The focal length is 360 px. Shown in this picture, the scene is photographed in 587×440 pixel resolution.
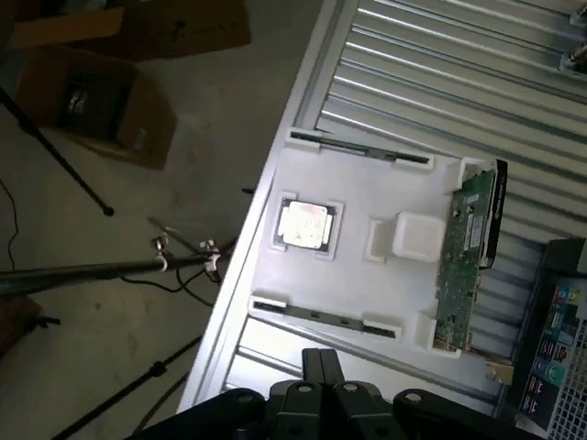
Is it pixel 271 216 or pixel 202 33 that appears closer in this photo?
pixel 271 216

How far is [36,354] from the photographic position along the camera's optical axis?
1.236 m

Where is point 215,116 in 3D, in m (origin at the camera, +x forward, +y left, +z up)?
(1.266, 0.270, 0.377)

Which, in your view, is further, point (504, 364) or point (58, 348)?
point (58, 348)

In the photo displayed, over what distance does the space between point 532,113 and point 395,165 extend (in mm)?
160

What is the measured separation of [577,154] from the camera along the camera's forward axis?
366 mm

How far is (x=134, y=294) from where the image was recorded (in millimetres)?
1227

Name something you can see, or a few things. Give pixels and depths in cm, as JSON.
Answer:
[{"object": "white tray", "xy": [367, 196], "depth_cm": 36.5}, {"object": "chip", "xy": [304, 225], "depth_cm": 35.3}, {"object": "floor", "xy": [166, 211], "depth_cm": 124.4}]

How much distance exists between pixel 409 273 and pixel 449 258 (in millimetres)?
44

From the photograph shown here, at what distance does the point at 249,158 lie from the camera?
4.051 ft

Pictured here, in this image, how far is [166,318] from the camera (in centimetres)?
120.8

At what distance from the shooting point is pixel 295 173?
37.1 centimetres

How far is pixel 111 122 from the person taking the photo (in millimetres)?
1024

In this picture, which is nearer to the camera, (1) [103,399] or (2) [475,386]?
(2) [475,386]

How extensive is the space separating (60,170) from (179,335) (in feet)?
2.404

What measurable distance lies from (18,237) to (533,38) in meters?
1.546

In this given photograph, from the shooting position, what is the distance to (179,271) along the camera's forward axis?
1213 millimetres

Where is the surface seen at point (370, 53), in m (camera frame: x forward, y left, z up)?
(0.387, -0.083, 0.184)
